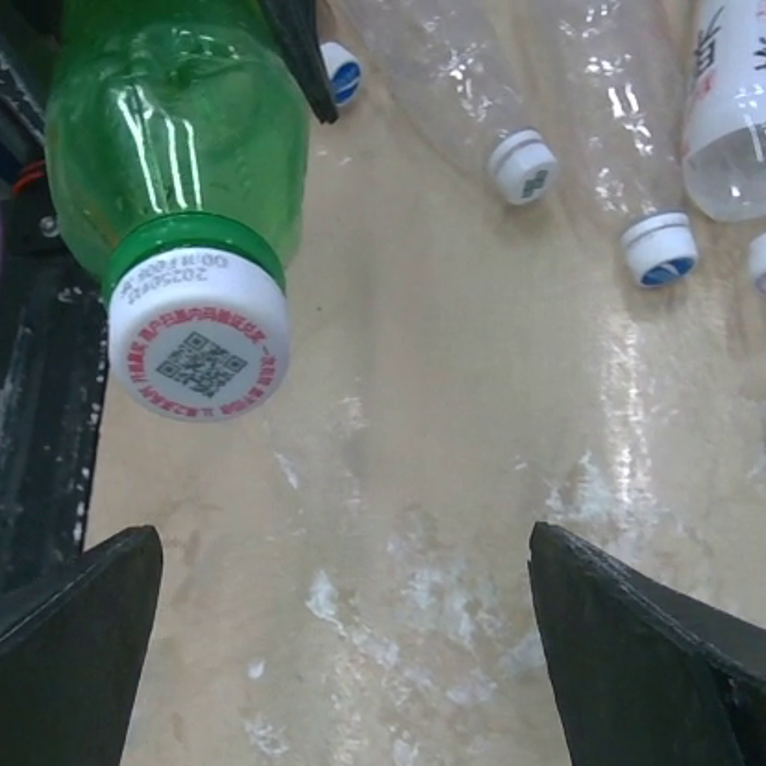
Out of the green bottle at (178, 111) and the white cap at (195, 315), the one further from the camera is the green bottle.
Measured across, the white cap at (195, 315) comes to 3 centimetres.
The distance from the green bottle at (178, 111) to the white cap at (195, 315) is 5 centimetres.
